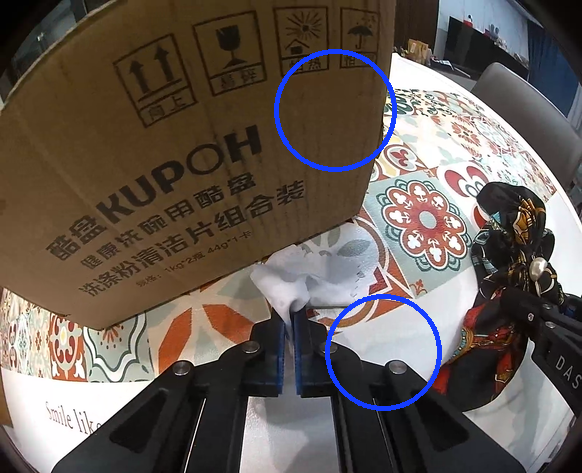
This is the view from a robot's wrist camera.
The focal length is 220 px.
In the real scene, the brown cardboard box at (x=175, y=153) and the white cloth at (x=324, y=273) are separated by 0.111 m, point to point.
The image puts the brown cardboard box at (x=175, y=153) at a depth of 0.060 m.
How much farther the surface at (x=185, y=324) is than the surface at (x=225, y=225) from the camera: 0.032 m.
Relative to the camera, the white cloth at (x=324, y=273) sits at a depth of 0.141 m.
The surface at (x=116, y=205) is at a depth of 0.062 m.
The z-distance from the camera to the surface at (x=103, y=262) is 0.079 m.
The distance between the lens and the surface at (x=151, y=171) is 0.060 m.
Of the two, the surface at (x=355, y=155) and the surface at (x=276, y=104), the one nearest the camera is the surface at (x=276, y=104).
